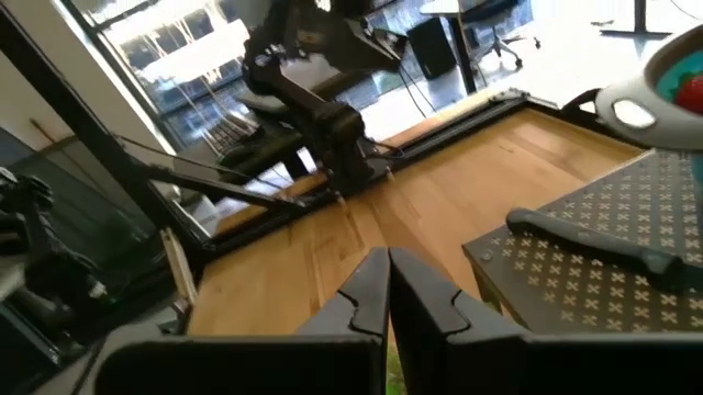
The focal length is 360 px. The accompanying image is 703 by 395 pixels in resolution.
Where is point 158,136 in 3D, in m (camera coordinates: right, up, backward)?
(-1.860, 0.569, -3.292)

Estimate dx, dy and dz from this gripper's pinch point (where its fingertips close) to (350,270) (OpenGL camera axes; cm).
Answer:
(-2.2, -8.9, -41.9)

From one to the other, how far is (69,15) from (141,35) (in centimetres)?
48.2

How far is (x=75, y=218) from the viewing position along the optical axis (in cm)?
159.8

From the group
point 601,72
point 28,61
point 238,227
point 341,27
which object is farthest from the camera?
point 601,72

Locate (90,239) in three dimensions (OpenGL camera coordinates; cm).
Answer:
(-123.5, -19.4, -162.4)

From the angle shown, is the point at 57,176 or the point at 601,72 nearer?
the point at 57,176

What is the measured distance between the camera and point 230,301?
0.590 metres

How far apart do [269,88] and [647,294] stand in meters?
0.694

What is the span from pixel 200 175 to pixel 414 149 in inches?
16.72

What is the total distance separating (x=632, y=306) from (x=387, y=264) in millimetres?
184

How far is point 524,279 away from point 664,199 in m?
0.112

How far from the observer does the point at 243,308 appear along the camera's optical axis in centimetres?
55.9

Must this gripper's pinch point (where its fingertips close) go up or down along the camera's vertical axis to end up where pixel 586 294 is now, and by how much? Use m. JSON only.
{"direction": "down", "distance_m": 0.039}

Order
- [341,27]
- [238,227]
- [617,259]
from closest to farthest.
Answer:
1. [617,259]
2. [341,27]
3. [238,227]

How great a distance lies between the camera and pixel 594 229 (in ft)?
0.799

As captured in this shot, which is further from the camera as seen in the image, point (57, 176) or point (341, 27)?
point (57, 176)

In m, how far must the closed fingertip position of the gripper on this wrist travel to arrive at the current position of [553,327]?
0.149

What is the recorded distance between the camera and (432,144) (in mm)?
718

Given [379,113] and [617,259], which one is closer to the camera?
[617,259]

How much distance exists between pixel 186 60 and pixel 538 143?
3462mm

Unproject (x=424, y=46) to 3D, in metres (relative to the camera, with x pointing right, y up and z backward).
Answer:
(0.602, 1.386, -3.257)

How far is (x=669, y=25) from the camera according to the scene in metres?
2.592

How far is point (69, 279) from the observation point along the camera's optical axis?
0.680m

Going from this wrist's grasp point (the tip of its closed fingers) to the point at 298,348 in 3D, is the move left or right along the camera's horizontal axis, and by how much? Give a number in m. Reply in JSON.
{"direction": "left", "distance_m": 0.016}

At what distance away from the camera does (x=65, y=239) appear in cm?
155.2

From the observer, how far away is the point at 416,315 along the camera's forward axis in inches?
2.87
